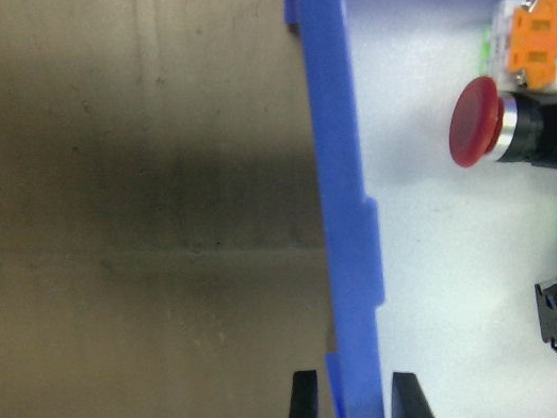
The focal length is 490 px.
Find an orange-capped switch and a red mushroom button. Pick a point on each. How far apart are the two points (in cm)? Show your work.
Orange-capped switch: pixel (538, 42), depth ≈ 19.4 cm
Red mushroom button: pixel (474, 122), depth ≈ 20.4 cm
Offset in the image plane ≈ 3.7 cm
Depth offset = 20.4 − 19.4 = 1.0 cm
Distance = √(offset in the image plane² + depth offset²) = √(3.7² + 1.0²) = 3.8 cm
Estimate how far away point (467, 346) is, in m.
0.256
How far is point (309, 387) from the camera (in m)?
0.141
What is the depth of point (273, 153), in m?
0.256
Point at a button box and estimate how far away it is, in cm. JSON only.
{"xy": [340, 256], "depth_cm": 14.3}
